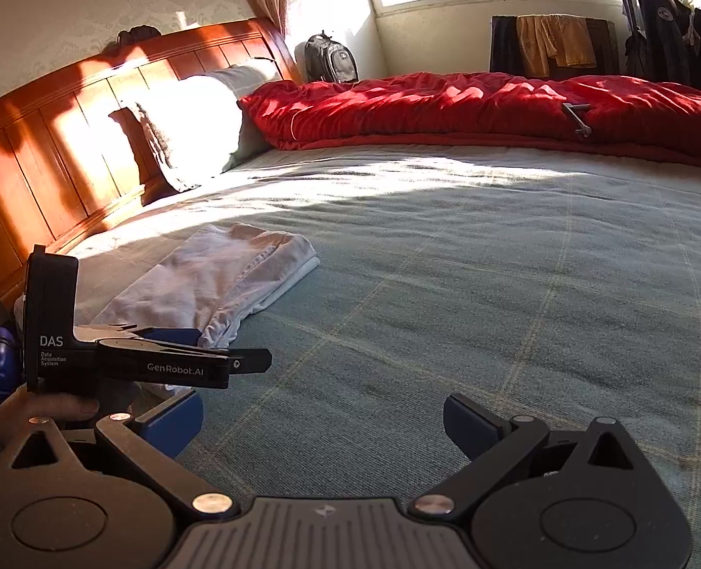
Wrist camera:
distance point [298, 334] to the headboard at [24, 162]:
100.8 cm
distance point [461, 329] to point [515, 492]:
25.4 cm
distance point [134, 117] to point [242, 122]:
36.4 cm
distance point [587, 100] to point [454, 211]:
58.7 cm
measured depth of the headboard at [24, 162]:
71.1 cm
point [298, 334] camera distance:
33.8 cm
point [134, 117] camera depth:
96.6 cm
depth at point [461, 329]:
30.2 cm
